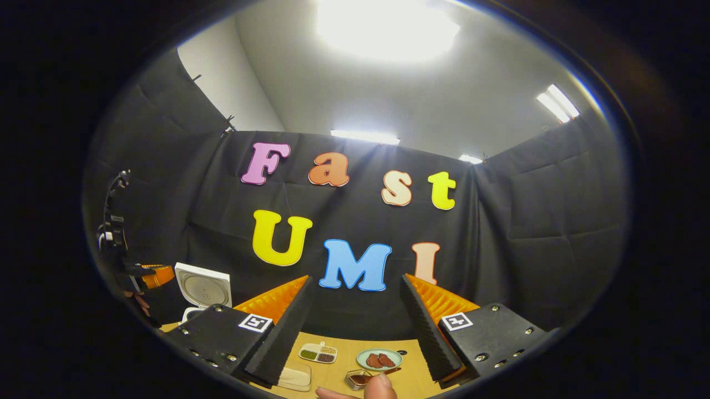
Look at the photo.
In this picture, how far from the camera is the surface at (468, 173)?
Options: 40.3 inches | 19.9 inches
40.3 inches
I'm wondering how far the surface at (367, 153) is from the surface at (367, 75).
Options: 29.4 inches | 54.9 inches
54.9 inches
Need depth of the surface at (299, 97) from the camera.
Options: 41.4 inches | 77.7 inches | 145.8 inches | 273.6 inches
77.7 inches
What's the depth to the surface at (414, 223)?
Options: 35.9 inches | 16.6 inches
35.9 inches
